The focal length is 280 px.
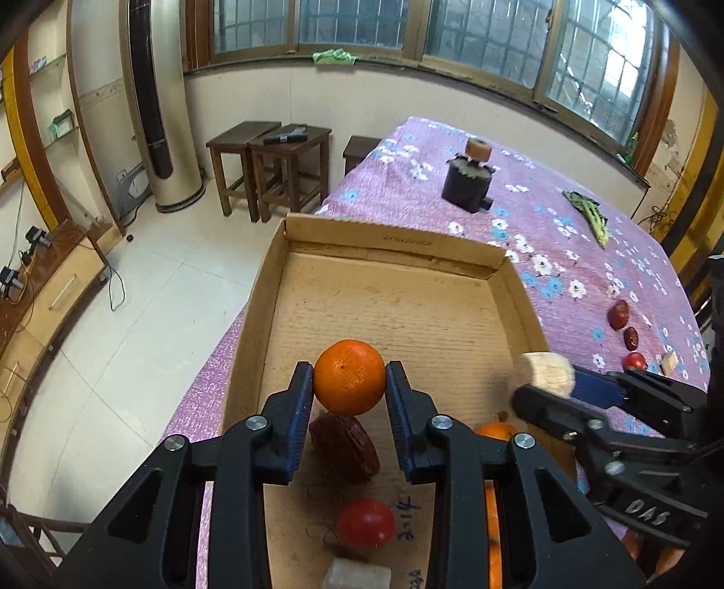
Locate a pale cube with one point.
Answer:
[356, 575]

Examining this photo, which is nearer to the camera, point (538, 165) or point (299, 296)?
point (299, 296)

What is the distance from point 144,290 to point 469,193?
1.417 m

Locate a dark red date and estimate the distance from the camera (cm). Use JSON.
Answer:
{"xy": [344, 447], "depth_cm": 12.2}

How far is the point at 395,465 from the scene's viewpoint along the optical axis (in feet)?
0.457

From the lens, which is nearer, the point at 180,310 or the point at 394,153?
the point at 394,153

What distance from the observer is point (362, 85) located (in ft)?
3.455

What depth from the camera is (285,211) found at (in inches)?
59.59

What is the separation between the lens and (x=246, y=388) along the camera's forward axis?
0.137 m

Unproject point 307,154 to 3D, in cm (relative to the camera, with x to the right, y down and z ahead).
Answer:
(-29.3, -76.9, 138.3)

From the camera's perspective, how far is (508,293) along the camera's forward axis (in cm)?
22.8

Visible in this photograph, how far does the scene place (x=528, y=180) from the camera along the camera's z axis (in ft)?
1.530

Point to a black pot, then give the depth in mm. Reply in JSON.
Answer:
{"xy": [469, 184], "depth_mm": 309}

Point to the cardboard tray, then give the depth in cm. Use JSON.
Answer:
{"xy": [389, 247], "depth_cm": 22.9}

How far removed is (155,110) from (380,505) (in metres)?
1.761

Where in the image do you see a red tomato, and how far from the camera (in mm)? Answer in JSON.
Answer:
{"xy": [365, 524], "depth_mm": 93}

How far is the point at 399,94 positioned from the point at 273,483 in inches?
55.31

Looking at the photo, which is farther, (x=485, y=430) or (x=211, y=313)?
(x=211, y=313)

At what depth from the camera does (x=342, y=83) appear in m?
1.066

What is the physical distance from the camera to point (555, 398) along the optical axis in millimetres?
99

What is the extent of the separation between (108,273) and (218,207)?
31.32 inches

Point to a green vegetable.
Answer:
(589, 216)

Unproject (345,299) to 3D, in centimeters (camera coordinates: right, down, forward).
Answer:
(-1.2, 0.4, 20.9)
